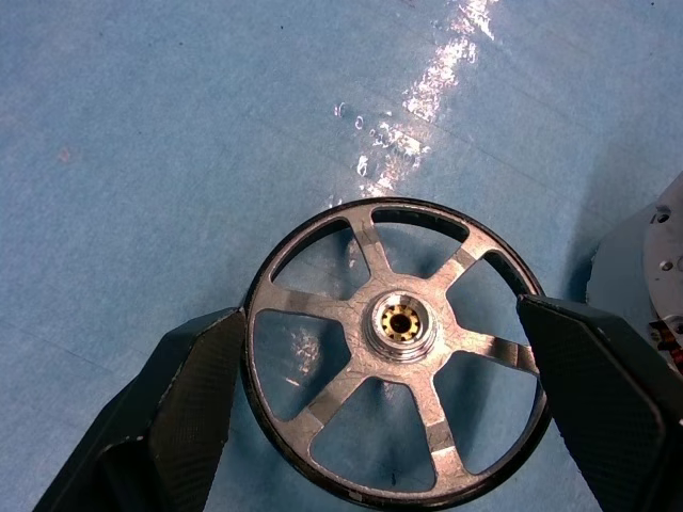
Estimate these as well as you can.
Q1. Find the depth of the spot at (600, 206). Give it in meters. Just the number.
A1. 0.162

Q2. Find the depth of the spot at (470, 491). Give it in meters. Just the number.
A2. 0.100

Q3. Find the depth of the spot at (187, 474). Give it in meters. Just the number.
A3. 0.070

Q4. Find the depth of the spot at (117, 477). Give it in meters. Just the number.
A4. 0.059

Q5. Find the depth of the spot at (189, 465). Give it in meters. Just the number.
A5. 0.071

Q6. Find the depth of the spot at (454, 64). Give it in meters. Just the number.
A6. 0.165

